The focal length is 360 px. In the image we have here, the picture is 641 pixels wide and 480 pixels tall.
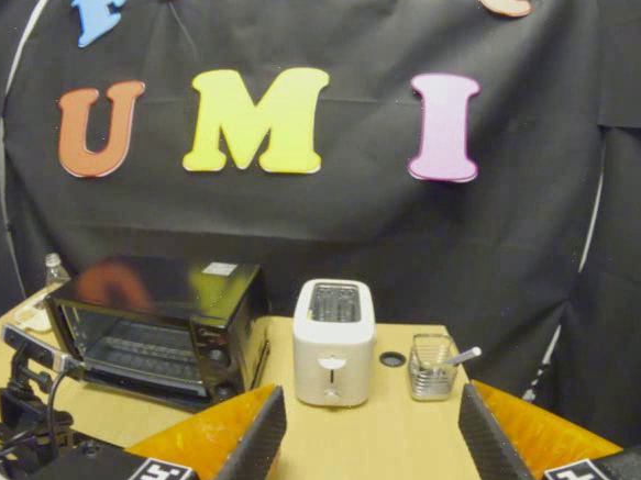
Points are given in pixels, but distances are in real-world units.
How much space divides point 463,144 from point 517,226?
0.273 m

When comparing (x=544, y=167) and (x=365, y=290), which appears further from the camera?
(x=544, y=167)

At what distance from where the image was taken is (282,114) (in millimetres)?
805

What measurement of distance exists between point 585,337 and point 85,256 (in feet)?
4.780

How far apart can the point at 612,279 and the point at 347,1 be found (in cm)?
104.8

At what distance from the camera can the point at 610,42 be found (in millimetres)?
582

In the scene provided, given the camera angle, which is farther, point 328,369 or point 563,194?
point 563,194

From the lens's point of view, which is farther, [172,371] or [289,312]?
[289,312]

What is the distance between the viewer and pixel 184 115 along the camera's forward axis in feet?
2.676

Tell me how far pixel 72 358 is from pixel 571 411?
119.9cm

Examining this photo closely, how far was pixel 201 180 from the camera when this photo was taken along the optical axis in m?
0.847

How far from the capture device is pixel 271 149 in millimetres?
826

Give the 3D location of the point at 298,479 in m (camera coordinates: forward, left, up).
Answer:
(0.358, 0.041, -0.346)

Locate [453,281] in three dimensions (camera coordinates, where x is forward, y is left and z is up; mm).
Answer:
(842, -333, -118)

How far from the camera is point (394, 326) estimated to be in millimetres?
772

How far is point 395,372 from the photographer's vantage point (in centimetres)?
59.3

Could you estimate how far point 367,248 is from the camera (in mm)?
844

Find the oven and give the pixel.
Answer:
(156, 328)
